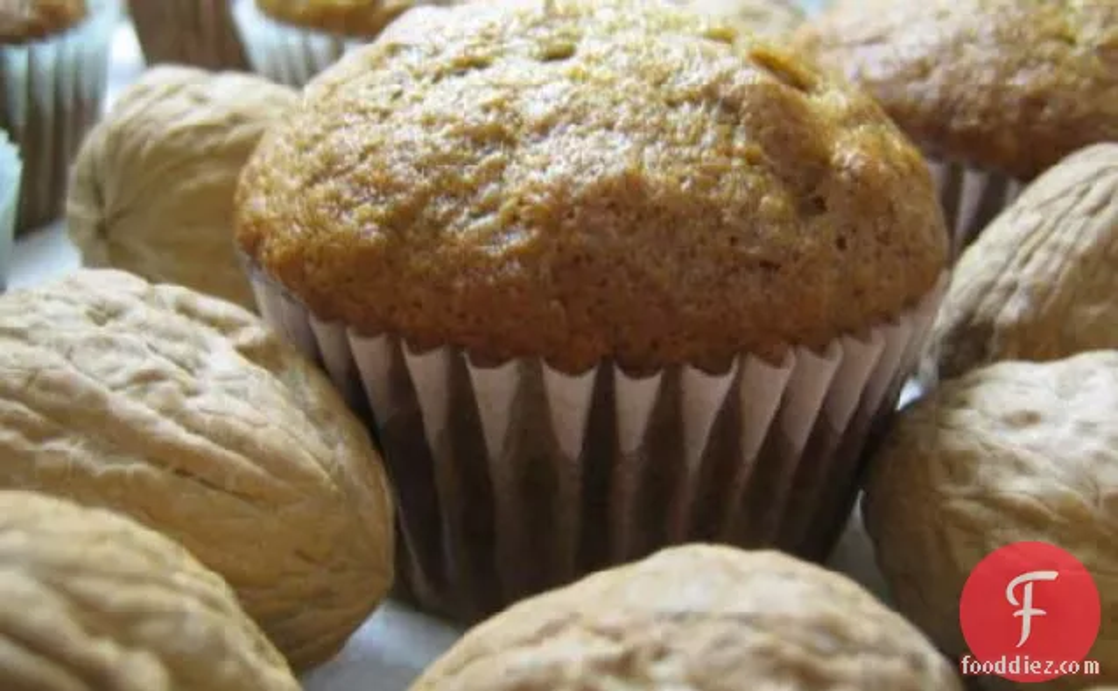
depth from camera for the brown paper muffin wrapper @ (603,452)
Reply in plain English.
The depth is 23.4 cm.
From this vantage point, how far off is the spot at (793,503)? Reply in plain English.
Close to 24.5 cm.
How far are the brown paper muffin wrapper @ (603,452) and the spot at (747,153) from each other? Reply in plain English.
It comes to 3.6 cm.
Tell me how far into the scene the spot at (81,454) sits, measured from the camera. Reply in plain English.
20.0 cm or so.
Estimate the camera's range to the spot at (807,545). Reply in plain English.
25.0 cm or so.
Measure how far the spot at (81,454) and the spot at (807,545) are from each other. Reply in plain English.
They're about 9.0 cm apart.
Find the distance between the spot at (747,153) and the camera. Reply in plain English.
Roughly 22.9 cm from the viewpoint.
